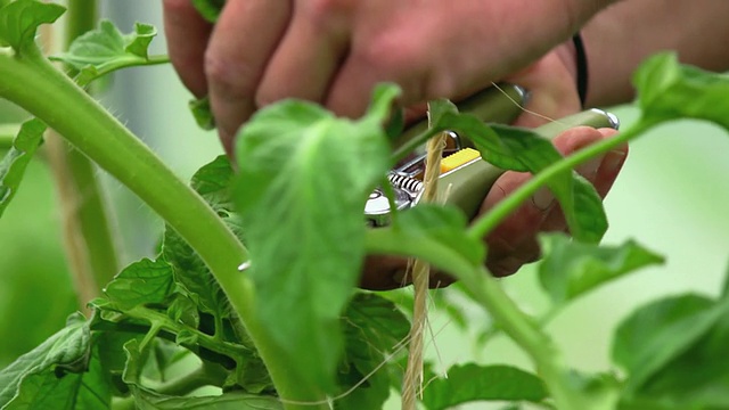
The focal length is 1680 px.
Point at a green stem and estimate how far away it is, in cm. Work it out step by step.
Pixel: (546, 175)
Endpoints: (468, 230), (646, 121)
Apparent span = √((646 − 468)² + (230 − 121)²) = 209 px
True span ≈ 7.5 cm
Depth = focal length × true span ÷ apparent span = 1680 × 7.5 ÷ 209 = 60.3 cm
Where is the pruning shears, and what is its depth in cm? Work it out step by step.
Pixel: (467, 160)
Endpoints: (365, 210), (599, 109)
Apparent span = √((599 − 365)² + (210 − 109)²) = 255 px
True span ≈ 12.7 cm
Depth = focal length × true span ÷ apparent span = 1680 × 12.7 ÷ 255 = 83.7 cm
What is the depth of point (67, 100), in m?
0.70
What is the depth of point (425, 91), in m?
0.70
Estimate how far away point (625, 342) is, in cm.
57.5
